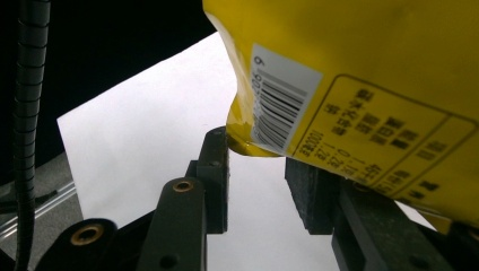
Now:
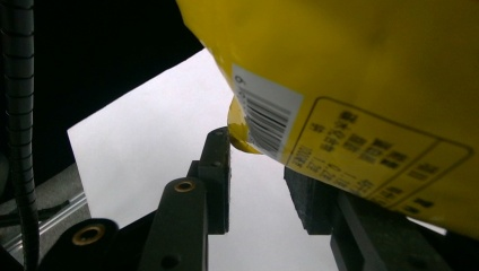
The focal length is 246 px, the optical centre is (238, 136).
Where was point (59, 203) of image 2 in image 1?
[46, 193]
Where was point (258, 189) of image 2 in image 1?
[251, 185]
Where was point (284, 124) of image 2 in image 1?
moved
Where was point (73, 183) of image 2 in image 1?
[62, 173]
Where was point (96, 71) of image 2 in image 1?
[88, 59]
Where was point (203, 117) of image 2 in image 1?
[198, 111]
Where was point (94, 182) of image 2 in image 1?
[84, 173]
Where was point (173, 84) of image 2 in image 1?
[168, 76]
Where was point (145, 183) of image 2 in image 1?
[137, 176]
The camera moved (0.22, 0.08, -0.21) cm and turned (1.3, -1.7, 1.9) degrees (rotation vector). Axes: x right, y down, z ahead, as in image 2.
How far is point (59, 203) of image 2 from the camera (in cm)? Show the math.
Match in image 1: (46, 193)
Lens distortion: small
With the camera's turn undone = (46, 193) rotated by (-1.3, 1.7, -1.9) degrees = (58, 204)
Shift in x = 58 - 59 = -1 px, too small to triangulate
Depth ~ 123.0 cm
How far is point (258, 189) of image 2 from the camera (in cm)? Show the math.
Match in image 1: (251, 185)
Lens distortion: small
With the camera's turn undone = (251, 185) rotated by (-1.3, 1.7, -1.9) degrees = (260, 190)
Shift in x = 260 - 258 = 2 px, too small to triangulate
Depth ~ 23.1 cm
